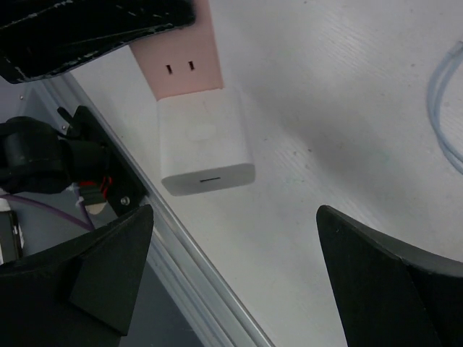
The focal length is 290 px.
In gripper-forward terms, how far away is the white adapter at pixel <206, 157> from the tips? [millimetres] Just the number.
Answer:
26
Tell me the sideways distance I'd have to cover to line up with the white adapter at pixel <206, 157>. [millimetres] Just the number. Count left as positive.
Answer:
15
